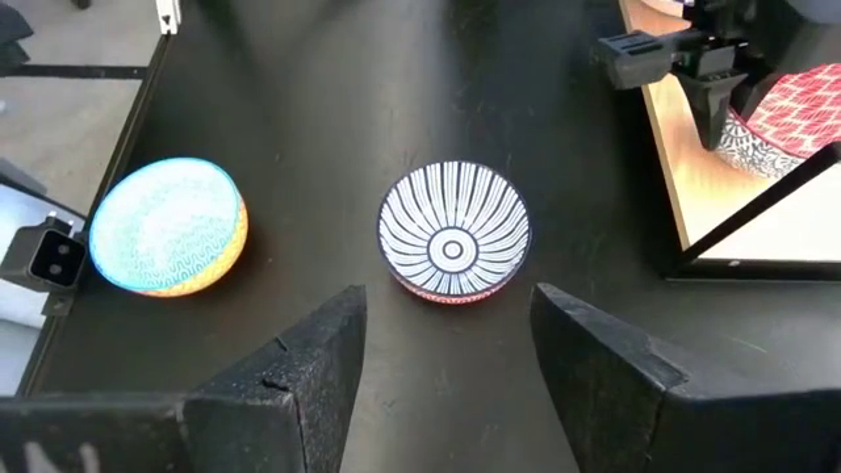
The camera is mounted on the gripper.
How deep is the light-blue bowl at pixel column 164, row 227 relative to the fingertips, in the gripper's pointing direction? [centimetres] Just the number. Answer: 25.8
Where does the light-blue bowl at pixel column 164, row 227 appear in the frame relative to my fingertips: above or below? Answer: above
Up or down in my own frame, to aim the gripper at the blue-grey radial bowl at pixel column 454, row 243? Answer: down
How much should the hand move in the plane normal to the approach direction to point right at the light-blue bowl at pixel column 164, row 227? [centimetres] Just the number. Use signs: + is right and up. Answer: [-23.3, -6.9]
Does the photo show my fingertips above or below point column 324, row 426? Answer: above
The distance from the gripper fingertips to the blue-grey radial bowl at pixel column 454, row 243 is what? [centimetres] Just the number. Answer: 26.9
